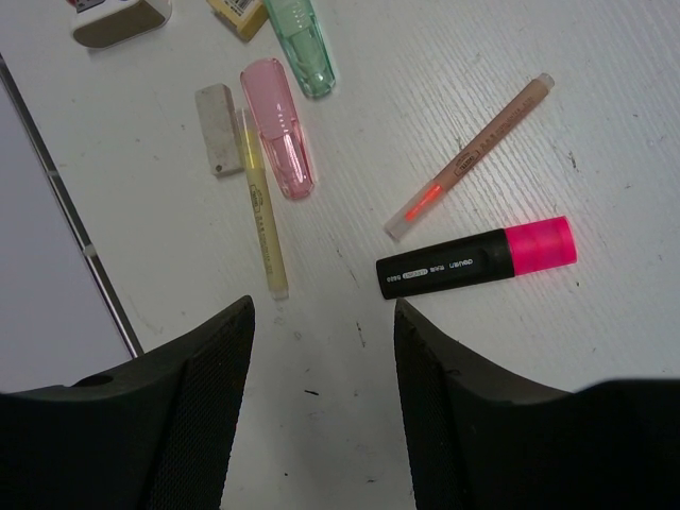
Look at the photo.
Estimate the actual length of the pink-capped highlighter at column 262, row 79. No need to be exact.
3 inches

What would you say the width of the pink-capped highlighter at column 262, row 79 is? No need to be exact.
1 inch

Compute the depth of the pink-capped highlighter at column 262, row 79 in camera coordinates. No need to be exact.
10 inches

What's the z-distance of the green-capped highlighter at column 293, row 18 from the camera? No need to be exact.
10 inches

